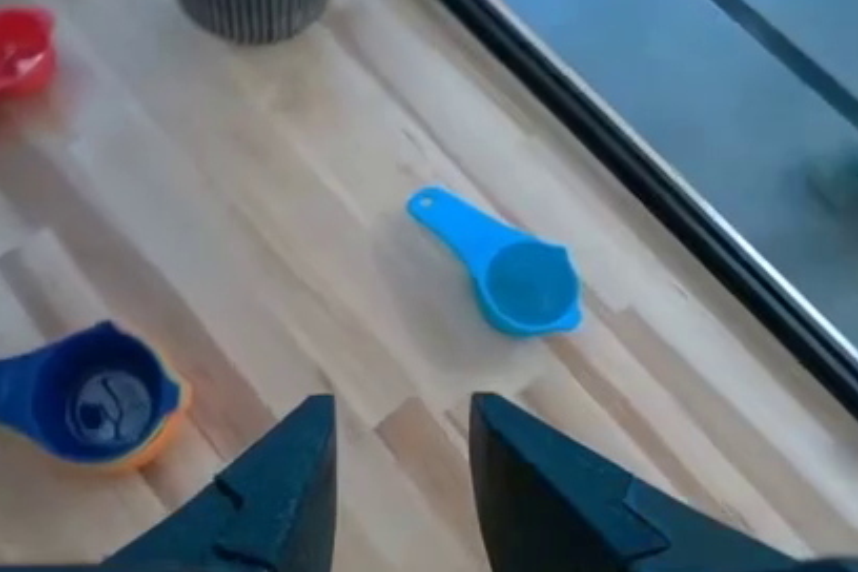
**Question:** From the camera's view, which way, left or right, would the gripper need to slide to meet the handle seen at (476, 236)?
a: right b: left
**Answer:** a

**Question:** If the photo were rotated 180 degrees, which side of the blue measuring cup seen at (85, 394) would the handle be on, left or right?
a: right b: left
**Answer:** b

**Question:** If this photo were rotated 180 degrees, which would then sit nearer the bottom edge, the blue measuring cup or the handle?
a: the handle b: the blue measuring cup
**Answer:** a

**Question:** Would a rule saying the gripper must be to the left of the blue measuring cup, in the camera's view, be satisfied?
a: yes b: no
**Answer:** b

